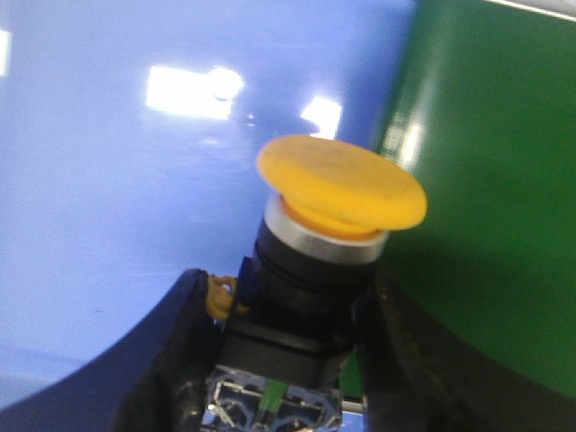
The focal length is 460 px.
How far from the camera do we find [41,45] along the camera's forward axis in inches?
8.22

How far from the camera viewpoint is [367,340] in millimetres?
108

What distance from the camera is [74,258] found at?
0.234m

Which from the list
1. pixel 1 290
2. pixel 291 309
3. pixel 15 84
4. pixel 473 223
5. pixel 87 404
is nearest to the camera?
pixel 87 404

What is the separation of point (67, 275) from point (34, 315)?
0.030m

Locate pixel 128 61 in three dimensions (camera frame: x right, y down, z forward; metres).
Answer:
(-0.074, -0.072, 0.212)

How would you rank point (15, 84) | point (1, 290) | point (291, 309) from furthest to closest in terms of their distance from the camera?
point (1, 290) → point (15, 84) → point (291, 309)

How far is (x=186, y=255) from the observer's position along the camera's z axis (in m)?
0.234

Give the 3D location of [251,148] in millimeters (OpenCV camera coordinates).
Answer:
(-18, -33, 221)

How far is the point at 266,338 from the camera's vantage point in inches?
4.14

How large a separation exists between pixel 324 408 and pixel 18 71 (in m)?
0.200

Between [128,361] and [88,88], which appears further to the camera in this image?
[88,88]

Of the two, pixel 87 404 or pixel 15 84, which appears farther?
pixel 15 84

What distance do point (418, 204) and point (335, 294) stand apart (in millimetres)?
29

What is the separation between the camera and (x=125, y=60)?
211 mm

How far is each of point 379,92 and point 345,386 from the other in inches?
5.07

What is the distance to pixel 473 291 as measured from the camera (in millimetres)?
172

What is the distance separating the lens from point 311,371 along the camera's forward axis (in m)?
0.106

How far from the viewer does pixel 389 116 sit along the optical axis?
0.159 metres

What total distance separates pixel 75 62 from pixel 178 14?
53 millimetres

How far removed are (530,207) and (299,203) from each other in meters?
0.103

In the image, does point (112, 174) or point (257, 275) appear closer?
point (257, 275)

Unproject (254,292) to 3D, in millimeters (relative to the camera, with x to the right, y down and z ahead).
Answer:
(-8, 18, 110)
